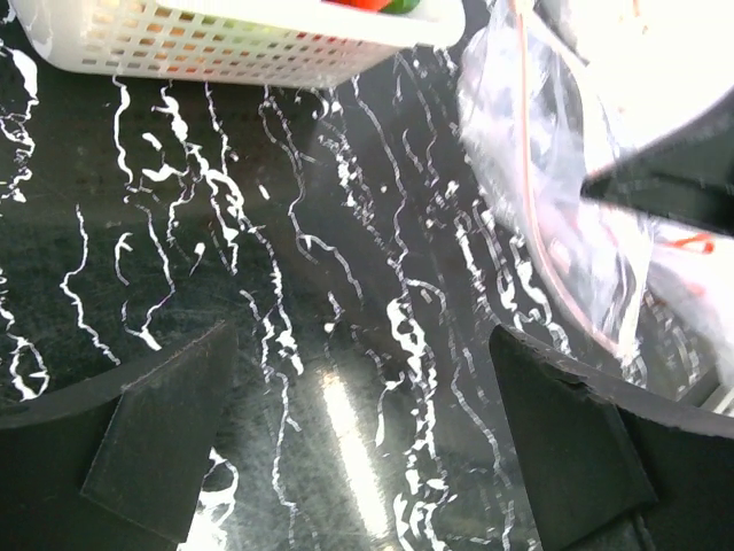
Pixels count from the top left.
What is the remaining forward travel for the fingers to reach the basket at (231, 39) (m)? 0.158 meters
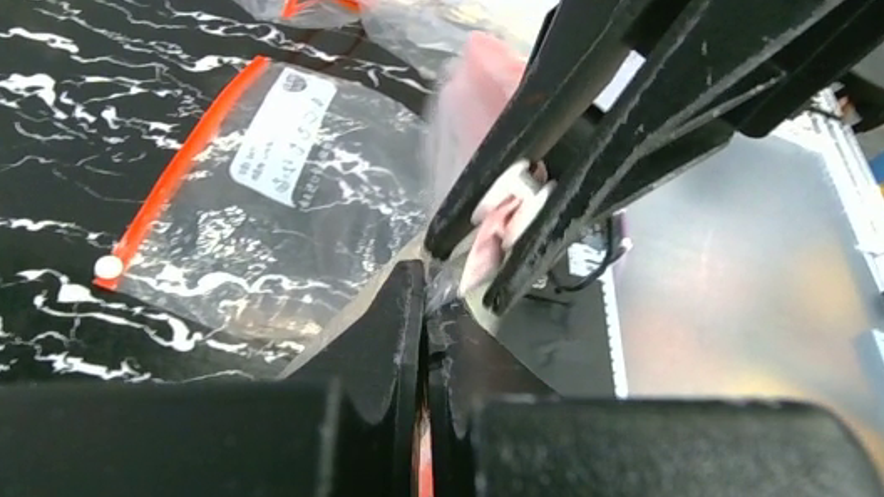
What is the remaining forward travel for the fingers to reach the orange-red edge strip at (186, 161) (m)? 0.272 meters
